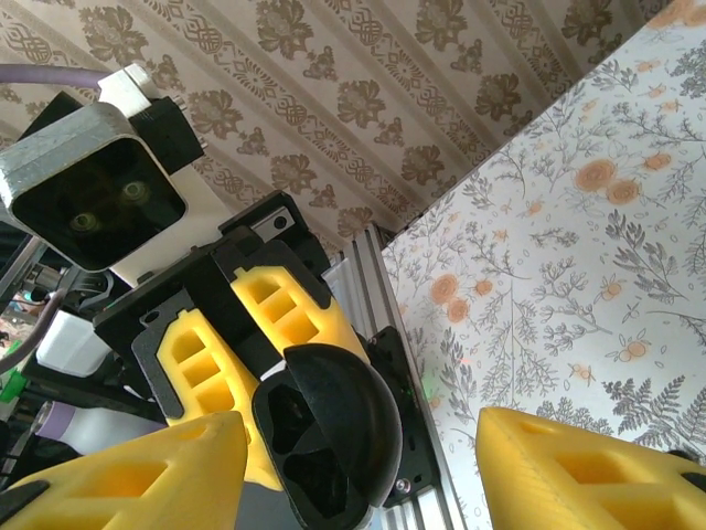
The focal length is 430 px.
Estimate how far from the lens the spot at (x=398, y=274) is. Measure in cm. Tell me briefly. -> Close to 60.0 centimeters.
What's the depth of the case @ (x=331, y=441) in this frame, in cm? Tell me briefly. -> Looks like 10.3 centimeters.
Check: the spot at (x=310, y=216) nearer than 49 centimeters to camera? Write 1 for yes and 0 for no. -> 0
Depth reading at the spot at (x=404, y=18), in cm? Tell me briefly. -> 52.8 centimeters or so.
